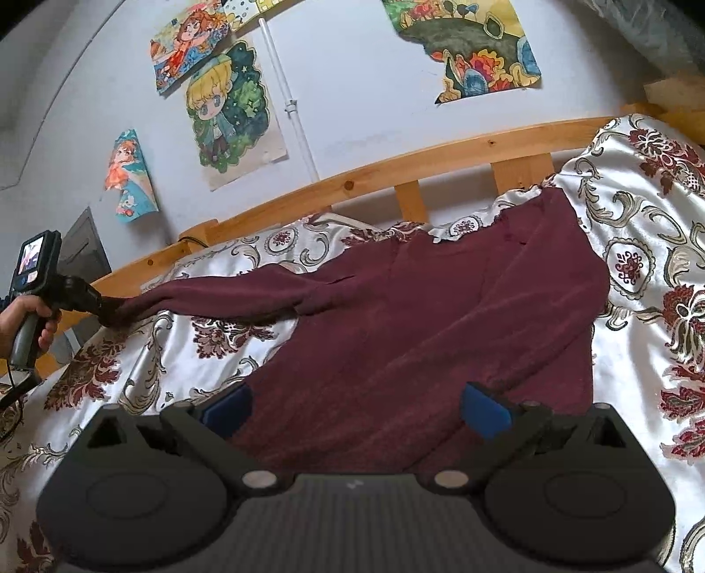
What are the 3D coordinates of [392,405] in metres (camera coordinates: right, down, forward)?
(0.029, 0.079, 0.254)

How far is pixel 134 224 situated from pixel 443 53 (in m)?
1.064

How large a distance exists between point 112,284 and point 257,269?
34.5 centimetres

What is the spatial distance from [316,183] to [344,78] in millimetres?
247

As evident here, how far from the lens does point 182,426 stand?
0.237 ft

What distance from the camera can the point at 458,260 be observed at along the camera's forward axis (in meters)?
0.393

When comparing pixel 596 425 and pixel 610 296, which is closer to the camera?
pixel 596 425

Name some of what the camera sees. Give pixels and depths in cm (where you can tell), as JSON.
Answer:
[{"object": "patterned bedspread", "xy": [638, 264]}, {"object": "wall", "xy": [261, 95], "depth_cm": 63.1}]

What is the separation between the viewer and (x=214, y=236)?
746 mm

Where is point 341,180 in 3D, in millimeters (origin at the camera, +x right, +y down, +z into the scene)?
(-30, -249, 610)

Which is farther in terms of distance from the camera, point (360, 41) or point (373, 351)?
point (360, 41)

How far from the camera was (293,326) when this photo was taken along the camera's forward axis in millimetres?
469

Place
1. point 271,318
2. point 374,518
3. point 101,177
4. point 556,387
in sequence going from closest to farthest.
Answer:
point 374,518, point 556,387, point 271,318, point 101,177

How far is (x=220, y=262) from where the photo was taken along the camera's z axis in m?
0.560

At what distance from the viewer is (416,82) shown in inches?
21.18

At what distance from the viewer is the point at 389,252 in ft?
1.656

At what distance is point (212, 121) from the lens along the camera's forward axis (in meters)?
0.691

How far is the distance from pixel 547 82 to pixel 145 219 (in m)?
1.180
